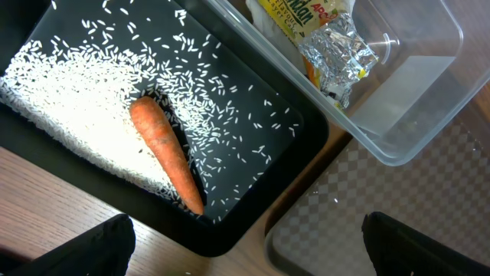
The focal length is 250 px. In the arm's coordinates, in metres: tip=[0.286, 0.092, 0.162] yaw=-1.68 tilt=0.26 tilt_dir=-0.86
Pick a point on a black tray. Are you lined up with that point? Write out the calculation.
Black tray: pixel (210, 238)
Where the gripper would land: (216, 127)
Error right in the picture ≈ -0.011 m
Error up in the picture ≈ -0.128 m
Picture right, in the arm's axes = (cos(yaw), sin(yaw)) = (cos(-1.68), sin(-1.68)) = (-0.109, -0.994)
Picture up, in the arm's axes = (-sin(yaw), cos(yaw)) = (0.994, -0.109)
Move = error right · picture right + error up · picture up = -0.011 · (-0.109, -0.994) + (-0.128) · (0.994, -0.109) = (-0.126, 0.025) m
New position = tip + move = (0.286, 0.092) + (-0.126, 0.025) = (0.160, 0.117) m
Distance to move = √((-0.126)² + 0.025²) = 0.128 m
Lined up (within 0.02 m)? 0.128 ≥ 0.02, so no
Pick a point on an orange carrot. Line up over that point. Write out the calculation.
Orange carrot: pixel (148, 118)
Where the gripper would land: (216, 127)
Error right in the picture ≈ -0.061 m
Error up in the picture ≈ 0.016 m
Picture right, in the arm's axes = (cos(yaw), sin(yaw)) = (cos(-1.68), sin(-1.68)) = (-0.109, -0.994)
Picture up, in the arm's axes = (-sin(yaw), cos(yaw)) = (0.994, -0.109)
Move = error right · picture right + error up · picture up = -0.061 · (-0.109, -0.994) + 0.016 · (0.994, -0.109) = (0.023, 0.059) m
New position = tip + move = (0.286, 0.092) + (0.023, 0.059) = (0.309, 0.151) m
Distance to move = √(0.023² + 0.059²) = 0.063 m
Lined up before moving (within 0.02 m)? 0.063 ≥ 0.02, so no
